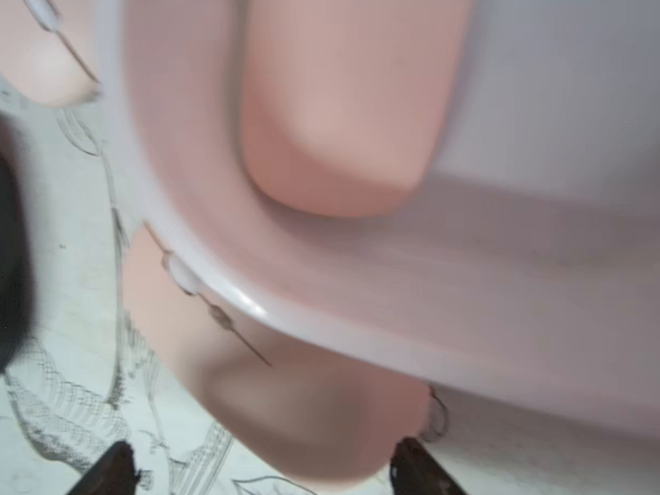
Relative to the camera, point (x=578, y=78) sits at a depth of 119 mm.
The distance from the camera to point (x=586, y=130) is 120 mm.
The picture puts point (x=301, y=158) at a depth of 103 mm.
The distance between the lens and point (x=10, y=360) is 131 mm.
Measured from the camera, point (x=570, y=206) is 124 mm away.
